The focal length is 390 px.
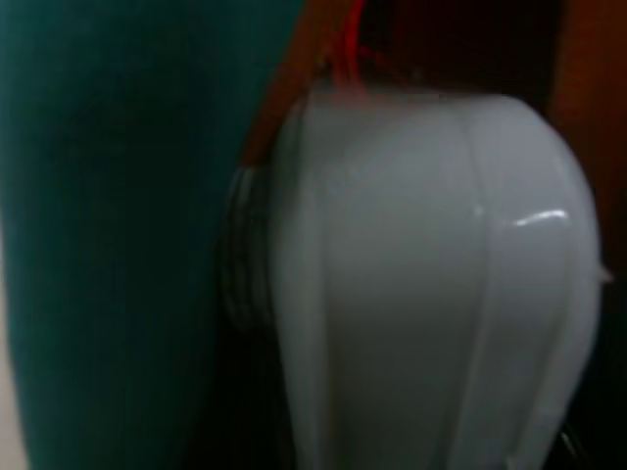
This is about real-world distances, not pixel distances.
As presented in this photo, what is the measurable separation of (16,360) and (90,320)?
14 mm

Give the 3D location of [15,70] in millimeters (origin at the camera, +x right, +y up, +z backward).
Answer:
(-43, 24, -54)

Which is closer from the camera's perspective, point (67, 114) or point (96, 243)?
point (67, 114)

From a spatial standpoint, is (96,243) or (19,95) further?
(96,243)

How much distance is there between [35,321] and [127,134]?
0.04m

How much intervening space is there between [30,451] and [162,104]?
0.07m

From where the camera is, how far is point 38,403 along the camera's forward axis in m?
0.07

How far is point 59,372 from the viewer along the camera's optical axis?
0.241ft

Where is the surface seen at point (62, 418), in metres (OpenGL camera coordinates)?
(-0.050, -0.036, -0.076)

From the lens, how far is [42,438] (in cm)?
7.6

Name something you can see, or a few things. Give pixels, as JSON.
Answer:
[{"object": "white box", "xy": [431, 285]}]

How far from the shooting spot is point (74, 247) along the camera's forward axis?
0.07 metres

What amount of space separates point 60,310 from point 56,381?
0.01 m

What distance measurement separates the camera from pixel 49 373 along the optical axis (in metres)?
0.07

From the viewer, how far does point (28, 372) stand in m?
0.07

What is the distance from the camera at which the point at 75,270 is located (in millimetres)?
71

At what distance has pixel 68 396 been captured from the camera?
0.246 feet
